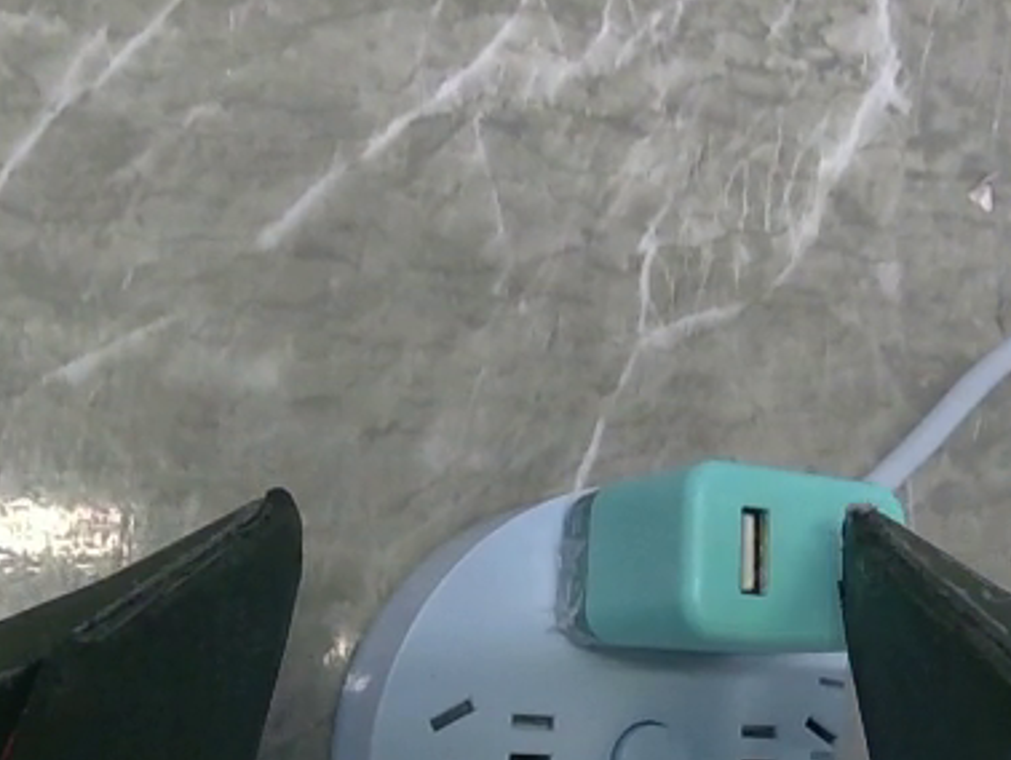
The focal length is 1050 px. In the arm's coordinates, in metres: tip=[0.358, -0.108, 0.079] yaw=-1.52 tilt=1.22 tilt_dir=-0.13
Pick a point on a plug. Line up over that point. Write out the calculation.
Plug: at (710, 555)
Where the gripper would land: (484, 558)
Error right in the picture ≈ 0.018 m
Error up in the picture ≈ -0.004 m
Picture right, in the arm's axes = (cos(yaw), sin(yaw)) = (cos(-1.52), sin(-1.52)) = (0.051, -0.999)
Picture up, in the arm's axes = (-sin(yaw), cos(yaw)) = (0.999, 0.051)
Move = error right × picture right + error up × picture up = 0.018 × (0.051, -0.999) + (-0.004) × (0.999, 0.051) = (-0.003, -0.018) m
Target = tip + move = (0.358, -0.108) + (-0.003, -0.018) = (0.355, -0.126) m
Length of the move = √((-0.003)² + (-0.018)²) = 0.018 m
Lined up already (within 0.02 m)? 0.018 < 0.02, so yes
